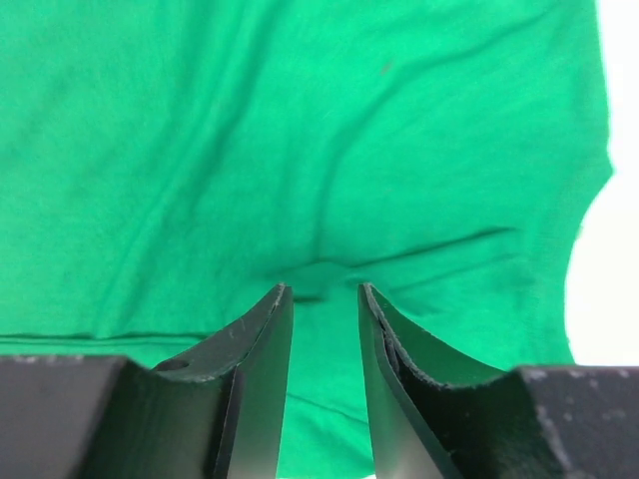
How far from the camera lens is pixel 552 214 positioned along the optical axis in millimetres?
232

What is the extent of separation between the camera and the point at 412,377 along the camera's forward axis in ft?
0.209

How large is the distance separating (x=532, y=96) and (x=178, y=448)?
237 mm

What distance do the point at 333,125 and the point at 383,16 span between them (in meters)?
0.058

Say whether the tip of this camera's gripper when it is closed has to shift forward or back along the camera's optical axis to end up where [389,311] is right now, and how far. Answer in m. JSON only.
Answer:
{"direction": "back", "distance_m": 0.038}

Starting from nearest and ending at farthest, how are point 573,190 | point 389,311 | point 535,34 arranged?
point 389,311 < point 535,34 < point 573,190

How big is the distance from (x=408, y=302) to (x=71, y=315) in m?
0.187

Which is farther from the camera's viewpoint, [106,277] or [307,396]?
[307,396]

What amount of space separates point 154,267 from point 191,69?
0.336ft

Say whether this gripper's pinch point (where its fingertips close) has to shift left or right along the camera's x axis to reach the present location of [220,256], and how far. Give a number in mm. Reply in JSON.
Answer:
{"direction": "left", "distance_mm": 56}

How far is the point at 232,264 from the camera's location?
0.213 meters

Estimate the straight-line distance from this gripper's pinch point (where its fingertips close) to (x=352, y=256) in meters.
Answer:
0.074

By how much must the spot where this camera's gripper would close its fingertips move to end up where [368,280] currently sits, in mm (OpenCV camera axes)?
(25, 2, 76)

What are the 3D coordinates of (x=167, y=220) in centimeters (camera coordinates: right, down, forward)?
(-8.3, -1.3, 20.3)

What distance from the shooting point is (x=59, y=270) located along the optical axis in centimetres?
20.2

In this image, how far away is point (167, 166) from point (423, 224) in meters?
0.140

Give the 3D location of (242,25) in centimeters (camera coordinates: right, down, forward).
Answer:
(-4.1, -10.6, 18.7)

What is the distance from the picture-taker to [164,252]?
20.7 centimetres

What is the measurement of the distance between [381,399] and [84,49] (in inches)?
7.89

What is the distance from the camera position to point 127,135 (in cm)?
19.2

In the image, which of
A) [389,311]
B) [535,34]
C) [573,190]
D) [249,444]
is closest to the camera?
[249,444]

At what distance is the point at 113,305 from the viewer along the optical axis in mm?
209

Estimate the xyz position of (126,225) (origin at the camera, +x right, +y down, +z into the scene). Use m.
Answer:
(-0.104, -0.011, 0.201)

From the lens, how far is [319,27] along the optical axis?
19.1cm

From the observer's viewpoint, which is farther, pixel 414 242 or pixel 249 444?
pixel 414 242

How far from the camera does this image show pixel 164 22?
183mm
